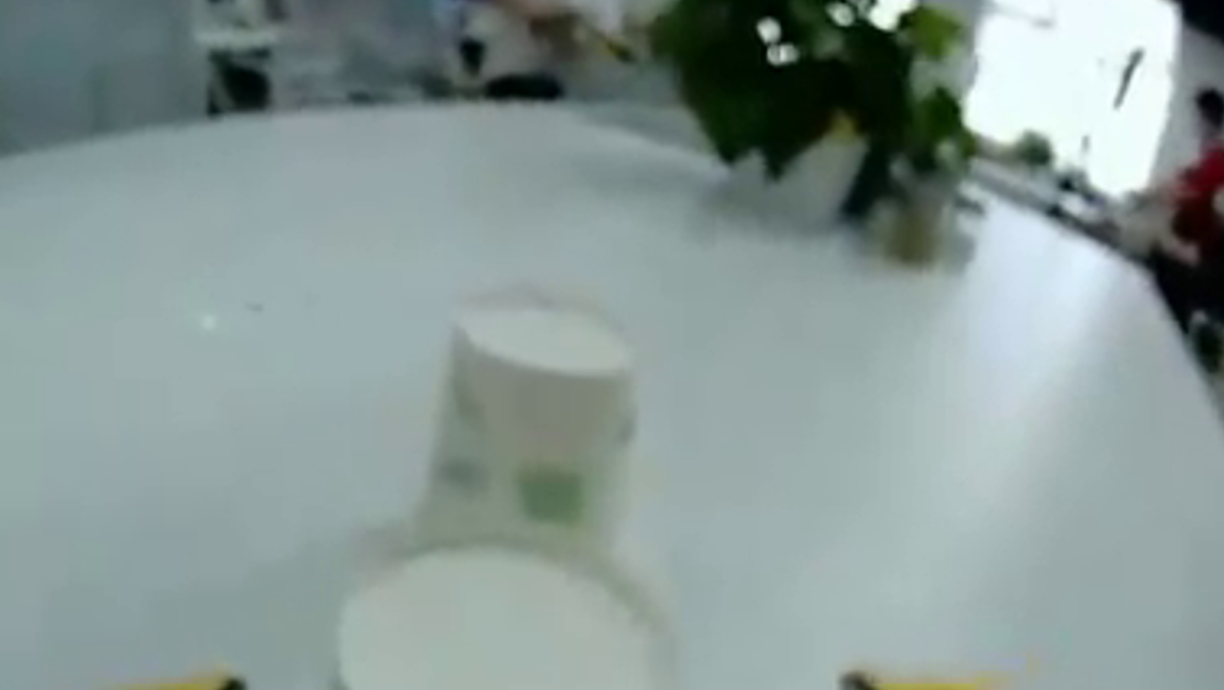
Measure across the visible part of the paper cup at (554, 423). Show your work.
Actual span: about 5.3 cm
Edge pixels: (443, 408), (632, 434)
Apparent span = sqrt((632 - 443)^2 + (434 - 408)^2) = 191 px
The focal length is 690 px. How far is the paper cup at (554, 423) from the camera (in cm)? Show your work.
Depth = focal length * actual span / apparent span = 690 * 5.3 / 191 = 19.1 cm
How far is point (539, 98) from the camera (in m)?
1.333
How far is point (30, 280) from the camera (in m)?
0.360
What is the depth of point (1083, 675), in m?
0.192
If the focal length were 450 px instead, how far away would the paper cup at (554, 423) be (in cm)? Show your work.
Depth = focal length * actual span / apparent span = 450 * 5.3 / 191 = 12.5 cm
